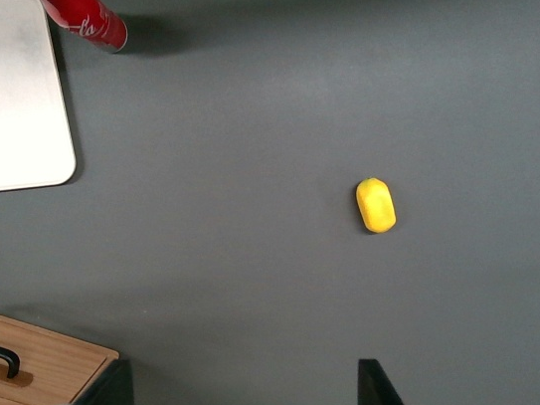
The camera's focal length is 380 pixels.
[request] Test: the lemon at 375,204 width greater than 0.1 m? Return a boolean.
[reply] False
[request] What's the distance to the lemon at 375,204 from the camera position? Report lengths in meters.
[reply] 0.536 m
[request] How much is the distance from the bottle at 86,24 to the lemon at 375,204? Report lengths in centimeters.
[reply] 41.8 cm
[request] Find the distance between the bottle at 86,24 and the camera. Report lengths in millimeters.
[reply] 423 mm
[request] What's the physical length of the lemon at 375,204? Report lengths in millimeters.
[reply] 80 mm
